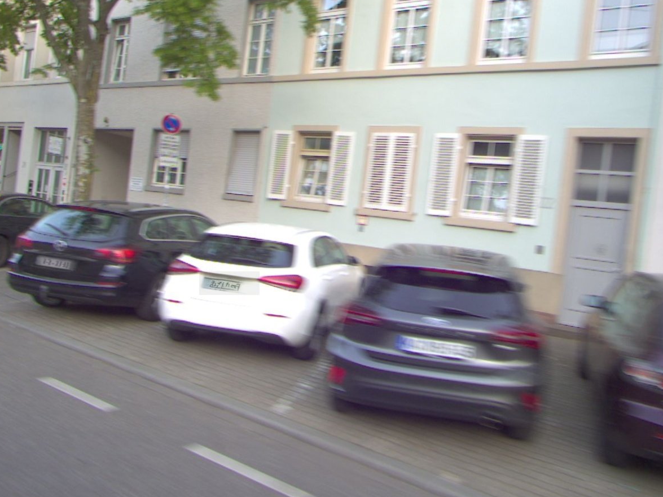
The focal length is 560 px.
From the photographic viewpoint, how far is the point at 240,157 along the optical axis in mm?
14581

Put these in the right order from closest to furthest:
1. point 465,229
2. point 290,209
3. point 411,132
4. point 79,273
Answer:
1. point 79,273
2. point 465,229
3. point 411,132
4. point 290,209

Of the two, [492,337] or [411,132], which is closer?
[492,337]

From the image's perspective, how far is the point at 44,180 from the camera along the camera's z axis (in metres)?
20.4

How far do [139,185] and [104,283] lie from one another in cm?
1044

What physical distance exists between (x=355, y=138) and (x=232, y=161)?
12.6 feet

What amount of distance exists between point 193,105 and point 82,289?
31.8 ft

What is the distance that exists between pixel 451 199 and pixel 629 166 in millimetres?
3279

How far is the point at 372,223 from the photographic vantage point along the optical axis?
11997 mm

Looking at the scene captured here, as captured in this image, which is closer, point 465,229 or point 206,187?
point 465,229

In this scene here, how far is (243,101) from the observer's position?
14445mm

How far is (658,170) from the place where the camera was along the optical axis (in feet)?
28.5

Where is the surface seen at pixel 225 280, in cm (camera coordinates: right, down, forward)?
(-111, 33, 606)

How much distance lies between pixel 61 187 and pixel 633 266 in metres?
17.6

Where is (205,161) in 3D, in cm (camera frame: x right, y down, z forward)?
(-331, -224, 1518)

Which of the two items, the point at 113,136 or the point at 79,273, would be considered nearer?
the point at 79,273

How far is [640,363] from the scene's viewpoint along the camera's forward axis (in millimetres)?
3776

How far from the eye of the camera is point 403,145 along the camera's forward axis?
11580 mm

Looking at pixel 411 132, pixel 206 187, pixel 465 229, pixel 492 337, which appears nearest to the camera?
pixel 492 337

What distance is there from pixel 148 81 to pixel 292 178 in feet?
20.8

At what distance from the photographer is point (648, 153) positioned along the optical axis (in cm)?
876

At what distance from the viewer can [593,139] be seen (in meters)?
9.40

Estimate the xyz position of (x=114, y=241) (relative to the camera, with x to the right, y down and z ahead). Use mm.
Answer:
(-2645, -91, 7118)
